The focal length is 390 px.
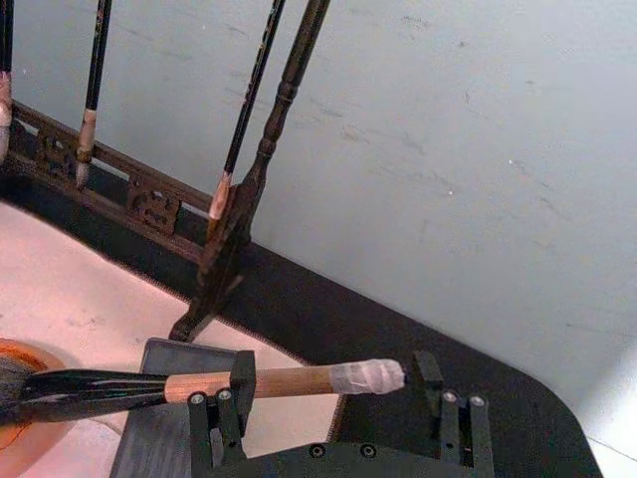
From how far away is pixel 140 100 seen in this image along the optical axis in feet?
1.55

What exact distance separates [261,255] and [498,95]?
0.30 metres

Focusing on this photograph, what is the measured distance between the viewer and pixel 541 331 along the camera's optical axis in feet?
1.43

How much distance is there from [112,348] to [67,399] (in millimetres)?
110

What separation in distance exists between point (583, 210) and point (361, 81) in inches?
9.99

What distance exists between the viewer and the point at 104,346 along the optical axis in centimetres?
28.2

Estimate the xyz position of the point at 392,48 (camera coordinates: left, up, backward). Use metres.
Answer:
(-0.074, 0.185, -0.378)

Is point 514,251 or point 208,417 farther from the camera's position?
point 514,251

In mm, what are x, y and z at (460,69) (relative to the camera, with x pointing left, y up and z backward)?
(-136, 161, -368)

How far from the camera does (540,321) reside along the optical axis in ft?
1.42

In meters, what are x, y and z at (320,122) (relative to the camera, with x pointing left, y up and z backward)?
(-0.005, 0.125, -0.422)

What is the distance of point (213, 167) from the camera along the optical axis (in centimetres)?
47.5

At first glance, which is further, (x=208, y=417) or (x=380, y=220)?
(x=380, y=220)

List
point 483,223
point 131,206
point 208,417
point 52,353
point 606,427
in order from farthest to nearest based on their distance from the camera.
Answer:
point 606,427, point 483,223, point 131,206, point 52,353, point 208,417

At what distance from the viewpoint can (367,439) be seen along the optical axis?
294mm

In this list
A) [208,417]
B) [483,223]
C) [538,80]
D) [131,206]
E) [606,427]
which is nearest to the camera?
[208,417]

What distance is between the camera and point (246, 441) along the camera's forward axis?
25.7 cm

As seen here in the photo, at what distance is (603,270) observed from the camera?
0.40 metres

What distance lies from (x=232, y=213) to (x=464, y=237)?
258mm

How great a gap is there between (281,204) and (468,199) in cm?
20.9

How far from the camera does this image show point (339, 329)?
401mm

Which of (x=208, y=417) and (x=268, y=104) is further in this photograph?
(x=268, y=104)

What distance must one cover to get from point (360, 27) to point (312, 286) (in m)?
0.27
